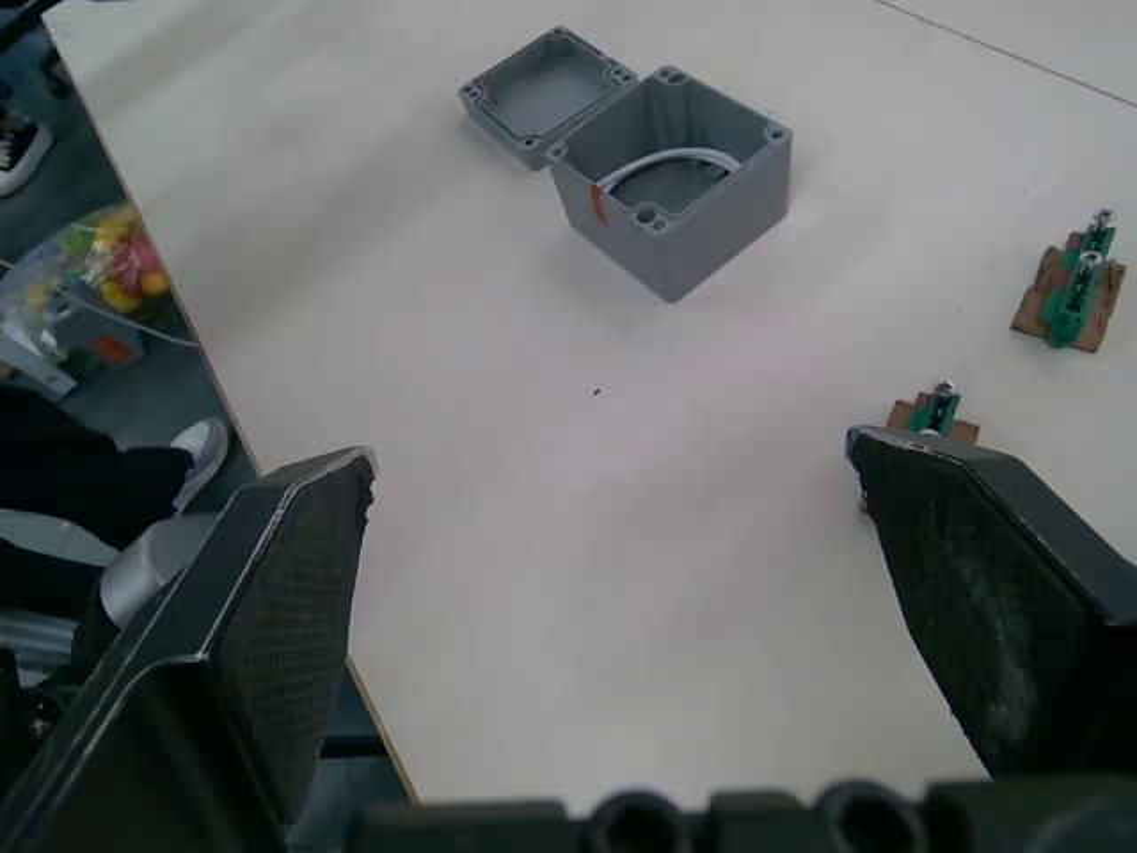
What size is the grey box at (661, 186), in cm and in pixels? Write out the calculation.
Physical size: about 8.4 cm
Opposite edges: (594, 240), (755, 112)
Apparent size = sqrt((755 - 594)^2 + (240 - 112)^2) = 206 px
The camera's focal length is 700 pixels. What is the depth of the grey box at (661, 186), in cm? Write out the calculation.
Depth = focal length * physical size / apparent size = 700 * 8.4 / 206 = 28.5 cm
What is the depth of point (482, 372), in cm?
30.6
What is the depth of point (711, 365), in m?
0.28
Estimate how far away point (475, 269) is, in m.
0.34
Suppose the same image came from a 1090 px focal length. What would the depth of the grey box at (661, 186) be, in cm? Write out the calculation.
Depth = focal length * physical size / apparent size = 1090 * 8.4 / 206 = 44.4 cm
